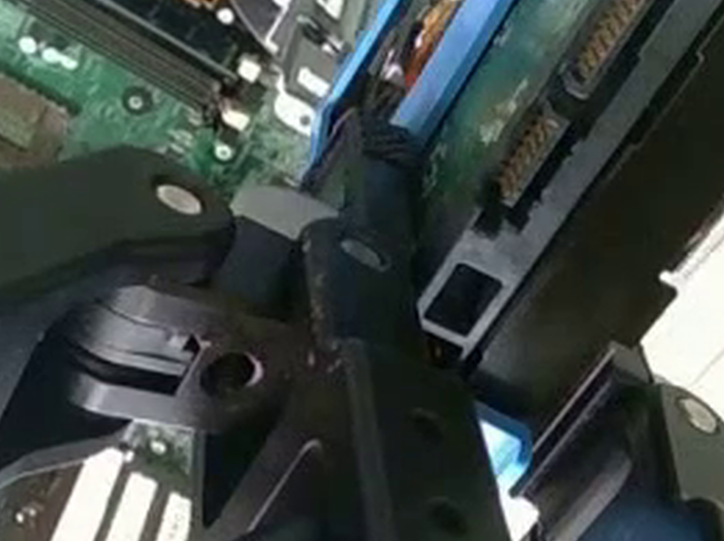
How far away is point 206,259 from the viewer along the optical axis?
0.356 feet

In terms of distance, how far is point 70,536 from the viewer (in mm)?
470

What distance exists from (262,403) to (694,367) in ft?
1.39

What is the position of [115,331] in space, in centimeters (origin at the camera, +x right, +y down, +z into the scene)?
(-2.4, 0.6, 10.7)

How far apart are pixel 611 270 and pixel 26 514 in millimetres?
380

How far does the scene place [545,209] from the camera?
137 millimetres

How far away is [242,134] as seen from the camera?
43.4 centimetres

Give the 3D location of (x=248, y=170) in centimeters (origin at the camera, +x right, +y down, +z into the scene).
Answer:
(-4.5, -4.0, 44.3)

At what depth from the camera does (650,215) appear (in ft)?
0.45

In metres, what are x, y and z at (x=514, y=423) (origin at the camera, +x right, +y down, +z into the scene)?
(0.020, 0.020, 0.145)

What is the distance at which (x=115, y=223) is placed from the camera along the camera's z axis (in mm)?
101

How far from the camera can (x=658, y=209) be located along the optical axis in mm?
135

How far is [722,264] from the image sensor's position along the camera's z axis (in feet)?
1.55

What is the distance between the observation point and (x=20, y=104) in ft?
1.42
